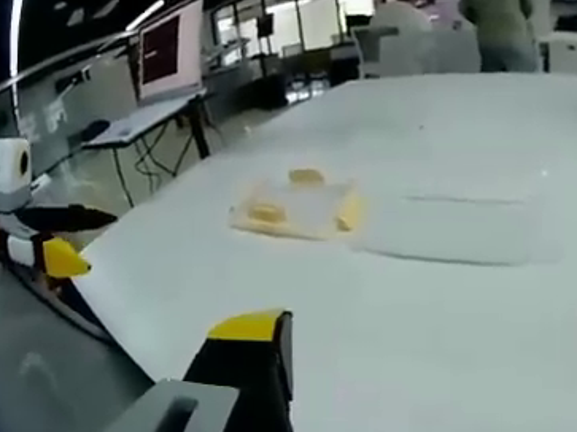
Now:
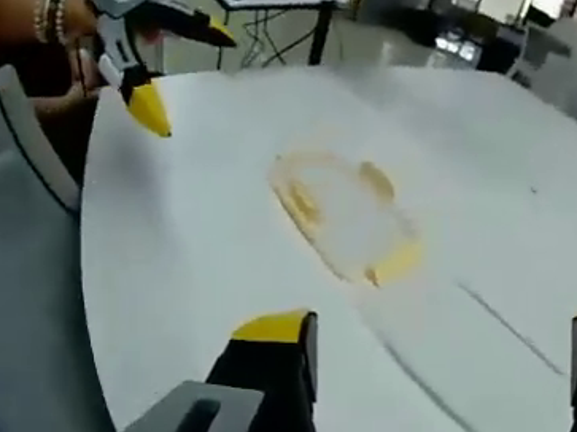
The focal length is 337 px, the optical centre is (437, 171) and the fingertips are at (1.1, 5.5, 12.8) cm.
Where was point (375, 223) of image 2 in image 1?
[321, 199]
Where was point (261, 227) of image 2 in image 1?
[247, 249]
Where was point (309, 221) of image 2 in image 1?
[276, 223]
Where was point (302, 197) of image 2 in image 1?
[265, 210]
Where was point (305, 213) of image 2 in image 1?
[271, 220]
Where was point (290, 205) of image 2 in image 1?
[256, 225]
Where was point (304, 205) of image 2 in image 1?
[268, 215]
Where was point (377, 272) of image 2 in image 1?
[344, 219]
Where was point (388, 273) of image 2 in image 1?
[351, 217]
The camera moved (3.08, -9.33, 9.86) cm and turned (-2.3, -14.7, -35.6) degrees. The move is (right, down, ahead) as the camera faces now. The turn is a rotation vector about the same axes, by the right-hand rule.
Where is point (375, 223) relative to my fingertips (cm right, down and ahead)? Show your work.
In image 1: (321, 199)
Lens distortion: small
Corrected for the turn = (321, 199) rotated by (2.3, 14.7, 35.6) degrees = (416, 141)
Parallax in y = 141 - 223 = -82 px
Pixels from centre = 141 - 171 = -30 px
Depth = (focal length * move down - pixels from centre * move ahead) / parallax = (337 * (-9.33) - (-30) * 9.86) / (-82) = (-3144.21 - (-295.8)) / (-82) = -2848.41 / (-82) = 34.7 cm
Right of the camera = (x - centre x) * depth / focal length = (375 - 437) * 34.7 / 337 = -6.4 cm
Down from the camera = (y - centre y) * depth / focal length = (223 - 171) * 34.7 / 337 = 5.4 cm
From the fingertips = (right, down, depth) - fingertips = (-6.4, 5.4, 34.7) - (1.1, 5.5, 12.8) = (-7.5, -0.1, 21.9) cm
If I closed now, would that point be between the fingertips? no
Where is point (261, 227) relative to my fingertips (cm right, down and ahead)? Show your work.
In image 1: (247, 249)
Lens distortion: too large to triangulate
Depth: about 28.5 cm
Right of the camera: about -16.7 cm
Down from the camera: about 5.3 cm
From the fingertips = (right, down, depth) - fingertips = (-16.7, 5.3, 28.5) - (1.1, 5.5, 12.8) = (-17.8, -0.2, 15.7) cm
If I closed now, would that point be between the fingertips? no
